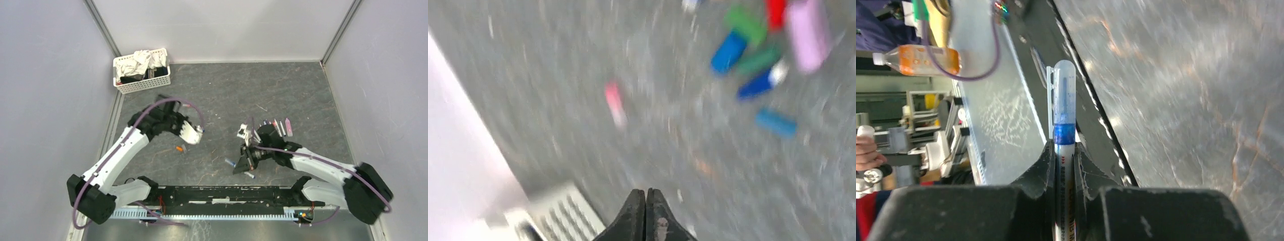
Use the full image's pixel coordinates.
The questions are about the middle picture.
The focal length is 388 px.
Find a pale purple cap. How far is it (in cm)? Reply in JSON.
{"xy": [808, 31], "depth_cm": 22.9}
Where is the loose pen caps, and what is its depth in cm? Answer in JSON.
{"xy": [746, 22], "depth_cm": 26.2}
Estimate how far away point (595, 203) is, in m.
0.514
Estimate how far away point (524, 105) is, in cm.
48.6
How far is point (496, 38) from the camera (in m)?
0.446
